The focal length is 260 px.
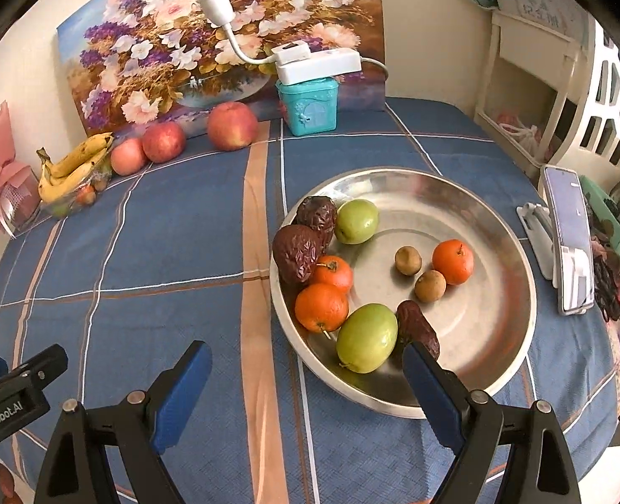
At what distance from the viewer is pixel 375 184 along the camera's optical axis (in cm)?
25.1

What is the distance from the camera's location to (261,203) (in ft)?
0.878

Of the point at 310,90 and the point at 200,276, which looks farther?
the point at 310,90

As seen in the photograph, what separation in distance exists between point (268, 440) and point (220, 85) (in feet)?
1.546

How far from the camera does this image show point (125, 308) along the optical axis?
0.210 m

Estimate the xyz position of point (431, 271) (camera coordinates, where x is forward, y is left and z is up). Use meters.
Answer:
(0.188, -0.097, -0.014)

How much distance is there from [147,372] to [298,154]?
29.8 centimetres

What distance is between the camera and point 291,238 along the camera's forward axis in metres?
0.175

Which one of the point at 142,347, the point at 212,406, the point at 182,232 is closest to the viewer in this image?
the point at 212,406

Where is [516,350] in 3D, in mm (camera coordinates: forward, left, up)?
(136, -155, -69)

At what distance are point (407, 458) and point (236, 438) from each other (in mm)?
123

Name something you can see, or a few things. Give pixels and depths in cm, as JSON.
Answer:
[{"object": "green fruit", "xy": [366, 338], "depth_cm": 15.0}, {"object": "steel plate", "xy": [512, 254], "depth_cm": 18.7}, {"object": "dark date", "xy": [418, 329], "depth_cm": 15.8}]

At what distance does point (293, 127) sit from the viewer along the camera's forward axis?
1.140ft

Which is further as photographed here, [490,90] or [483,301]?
[490,90]

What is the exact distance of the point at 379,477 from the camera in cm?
11.9

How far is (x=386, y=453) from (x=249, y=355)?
0.126m

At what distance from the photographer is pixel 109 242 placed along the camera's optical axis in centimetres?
26.6

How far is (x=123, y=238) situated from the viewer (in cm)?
26.6
